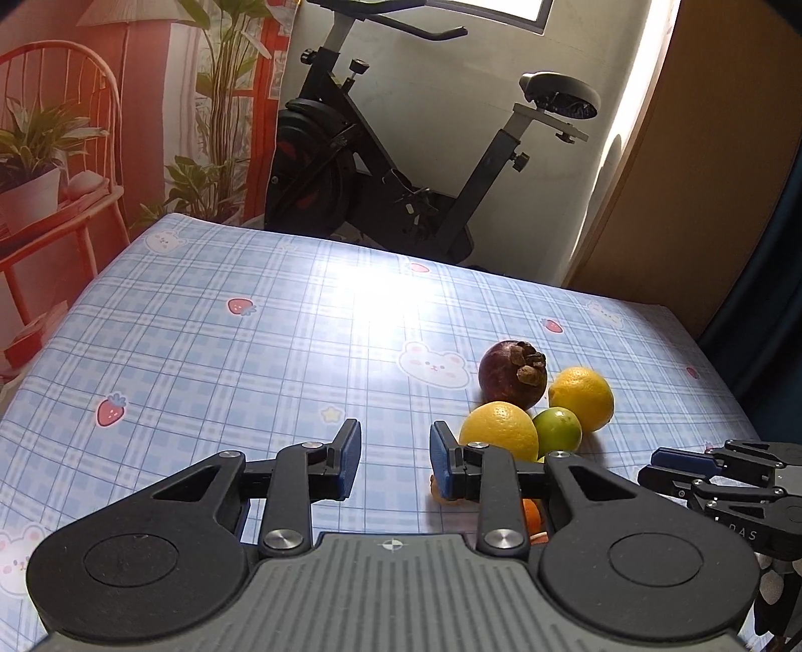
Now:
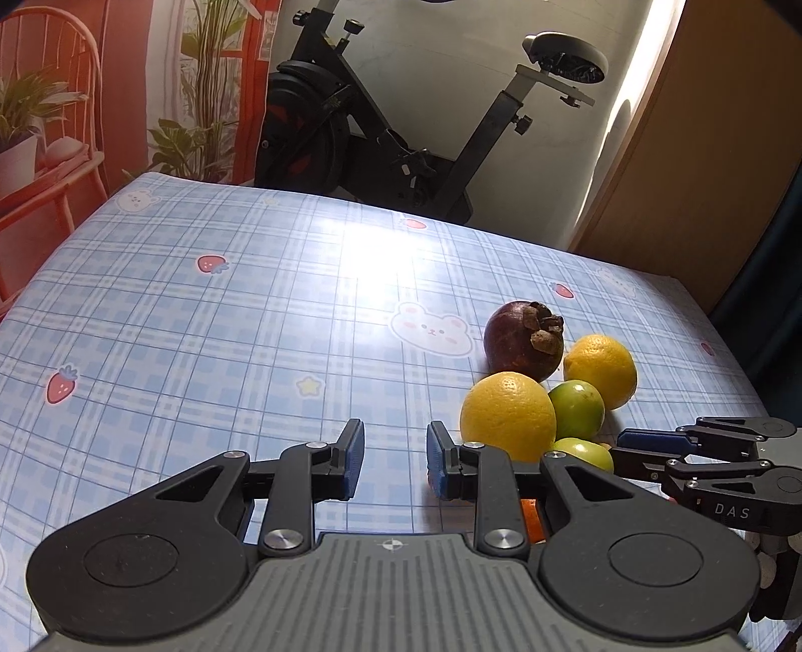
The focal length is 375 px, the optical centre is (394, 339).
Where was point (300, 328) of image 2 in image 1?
[322, 365]
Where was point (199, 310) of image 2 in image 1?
[233, 348]
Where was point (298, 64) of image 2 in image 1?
[306, 102]
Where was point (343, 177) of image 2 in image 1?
[349, 213]
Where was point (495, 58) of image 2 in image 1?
[494, 91]
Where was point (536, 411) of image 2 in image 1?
[521, 432]
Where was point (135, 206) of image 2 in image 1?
[164, 248]
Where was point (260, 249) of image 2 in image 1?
[283, 293]
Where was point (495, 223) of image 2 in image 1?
[494, 255]
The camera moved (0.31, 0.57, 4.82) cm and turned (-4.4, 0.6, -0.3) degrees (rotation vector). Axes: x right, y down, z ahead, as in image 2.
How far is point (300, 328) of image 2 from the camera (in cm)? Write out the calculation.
In image 1: (322, 365)
Lens distortion: small
Corrected for the turn = (322, 365) rotated by (4.4, -0.6, 0.3) degrees = (318, 336)
Parallax in x = 318 - 300 = 18 px
Pixels from centre = 318 - 394 = -76 px
Depth = (focal length × move right - pixels from centre × move ahead) / parallax = (375 × 0.31 - (-76) × 4.82) / 18 = (116.25 - (-366.32)) / 18 = 482.57 / 18 = 26.8 cm
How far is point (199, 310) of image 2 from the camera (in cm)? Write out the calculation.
In image 1: (233, 348)
Lens distortion: too large to triangulate
Estimated depth ≈ 24.8 cm
